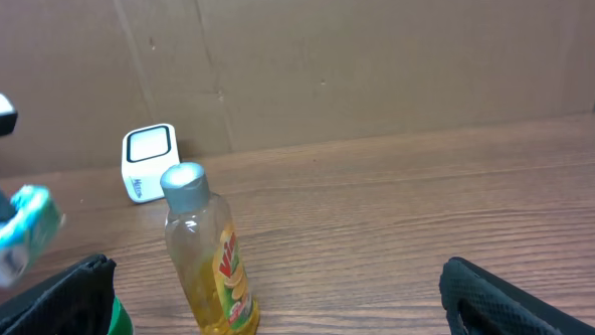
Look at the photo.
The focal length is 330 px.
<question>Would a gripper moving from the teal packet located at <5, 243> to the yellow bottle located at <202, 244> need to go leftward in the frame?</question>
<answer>No</answer>
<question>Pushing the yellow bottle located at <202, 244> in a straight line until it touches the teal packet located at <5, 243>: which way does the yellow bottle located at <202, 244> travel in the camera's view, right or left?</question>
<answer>Left</answer>
